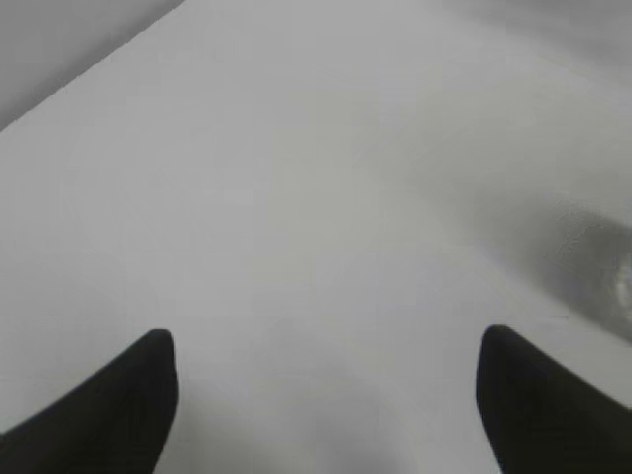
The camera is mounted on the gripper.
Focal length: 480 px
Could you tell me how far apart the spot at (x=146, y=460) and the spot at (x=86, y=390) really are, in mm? 24 millimeters
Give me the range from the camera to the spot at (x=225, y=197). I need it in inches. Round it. 11 inches
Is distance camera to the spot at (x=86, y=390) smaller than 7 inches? Yep
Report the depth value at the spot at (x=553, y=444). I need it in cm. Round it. 9 centimeters
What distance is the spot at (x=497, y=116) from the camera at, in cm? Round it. 30 centimeters
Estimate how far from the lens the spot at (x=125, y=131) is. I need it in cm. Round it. 33 centimeters
